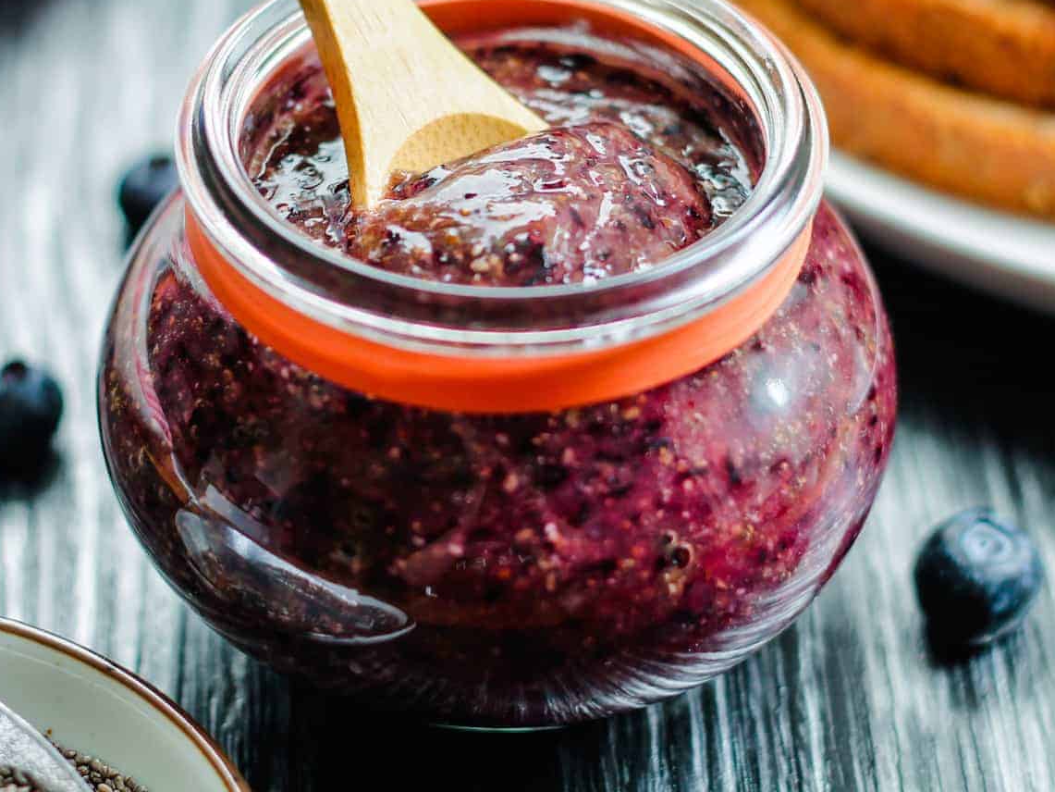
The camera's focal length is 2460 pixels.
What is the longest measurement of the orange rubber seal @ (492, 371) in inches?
about 2.2 inches
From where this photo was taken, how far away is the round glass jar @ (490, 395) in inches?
about 9.4 inches
